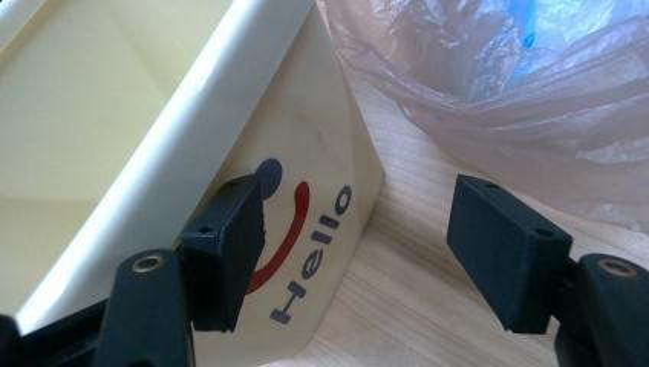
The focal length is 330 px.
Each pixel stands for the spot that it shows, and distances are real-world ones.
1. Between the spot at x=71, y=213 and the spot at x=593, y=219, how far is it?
Around 0.276 m.
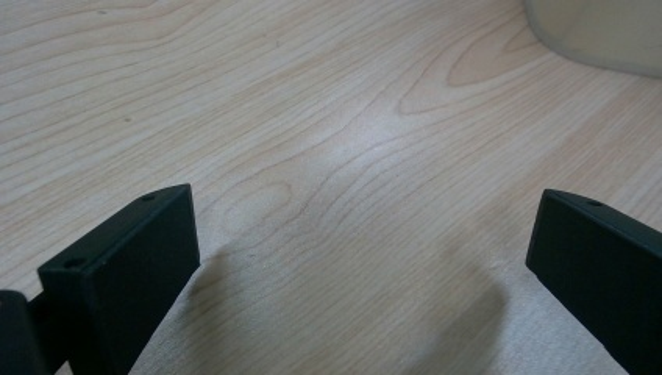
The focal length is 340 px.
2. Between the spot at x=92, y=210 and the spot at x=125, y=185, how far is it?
Around 0.012 m.
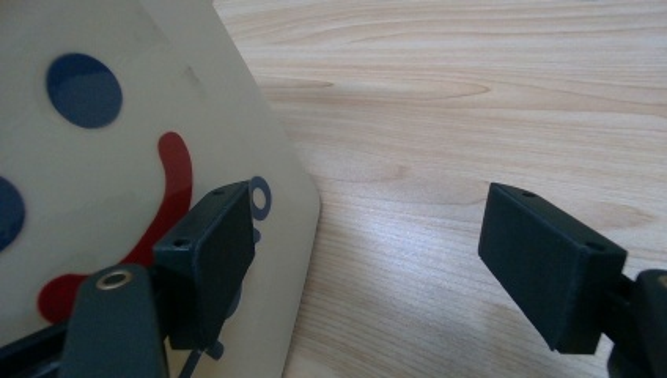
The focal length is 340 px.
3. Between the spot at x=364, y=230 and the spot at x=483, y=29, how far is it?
Around 0.152 m.
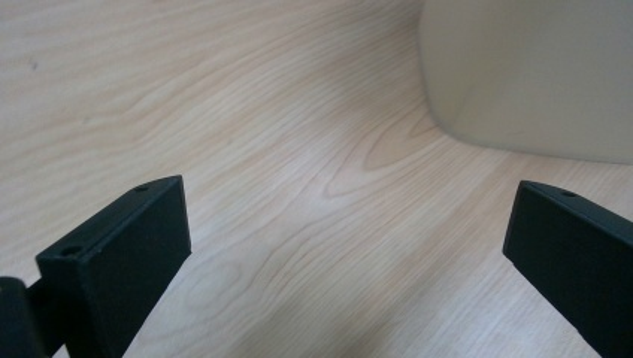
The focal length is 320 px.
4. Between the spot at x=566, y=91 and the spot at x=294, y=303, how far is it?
Around 0.159 m.
